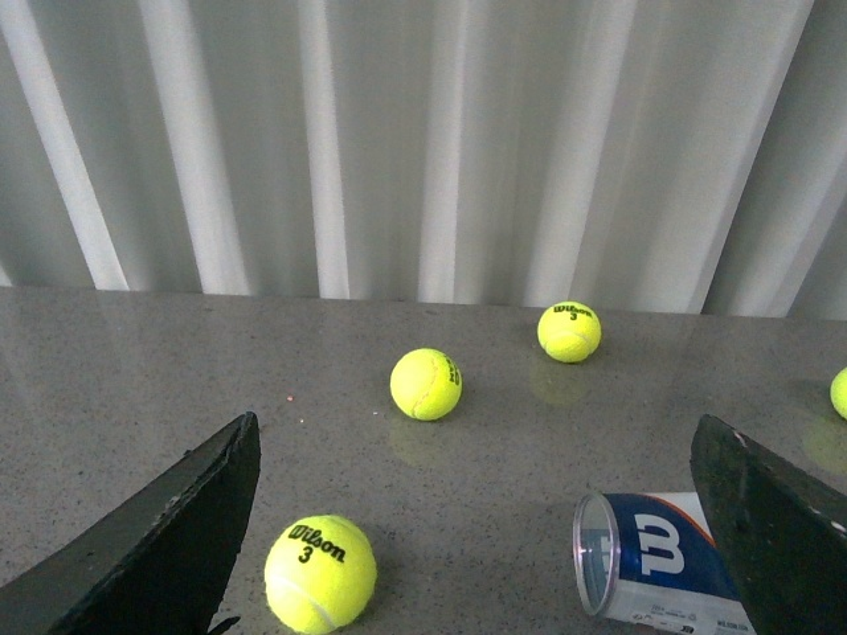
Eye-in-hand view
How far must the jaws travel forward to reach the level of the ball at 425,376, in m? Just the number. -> 0.316
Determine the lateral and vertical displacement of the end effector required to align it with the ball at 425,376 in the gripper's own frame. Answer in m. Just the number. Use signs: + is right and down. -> [-0.006, 0.211]
